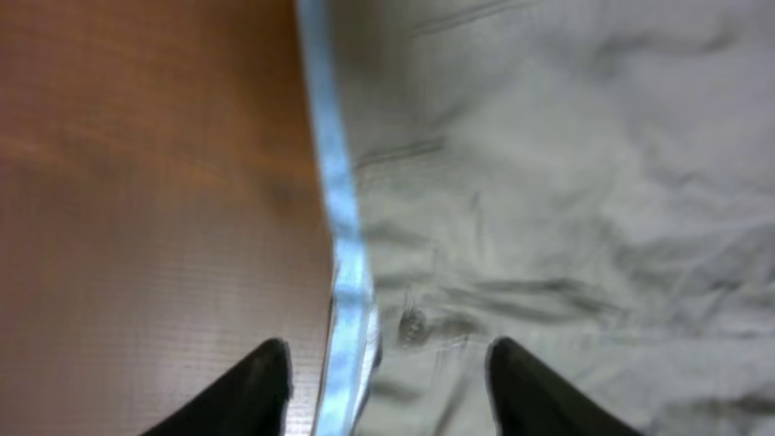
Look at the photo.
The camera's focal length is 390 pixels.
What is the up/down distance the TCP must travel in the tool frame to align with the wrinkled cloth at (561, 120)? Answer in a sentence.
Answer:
Aligning the fingers with the wrinkled cloth at (561, 120), as seen in the wrist camera, takes a vertical move of 2.2 cm up.
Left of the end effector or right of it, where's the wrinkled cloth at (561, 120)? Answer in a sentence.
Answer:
Measured against the claw, the wrinkled cloth at (561, 120) lies right.
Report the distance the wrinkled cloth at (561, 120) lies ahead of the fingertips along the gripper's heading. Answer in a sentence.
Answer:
To be level with the wrinkled cloth at (561, 120), the gripper must still advance 16.5 cm.
